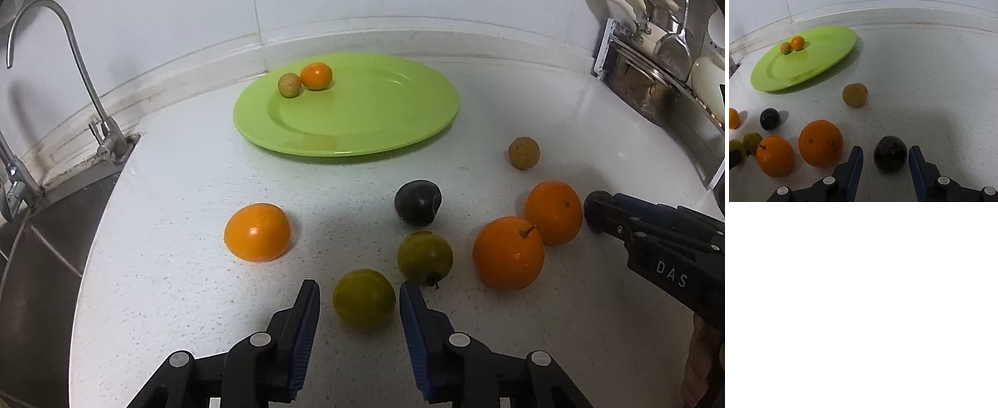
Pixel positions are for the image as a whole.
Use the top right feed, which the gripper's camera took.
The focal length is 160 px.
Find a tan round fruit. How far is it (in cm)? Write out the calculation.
Location: (855, 94)
Endpoints: (842, 95), (868, 95)
Size in the image = 868 − 842 = 26 px
True size ≈ 2.8 cm
Depth = focal length × true size / size in the image = 160 × 2.8 / 26 = 17.2 cm
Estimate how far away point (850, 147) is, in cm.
14.7
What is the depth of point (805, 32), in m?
0.317
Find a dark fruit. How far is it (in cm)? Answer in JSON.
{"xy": [890, 154], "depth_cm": 11.7}
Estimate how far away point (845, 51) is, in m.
0.232
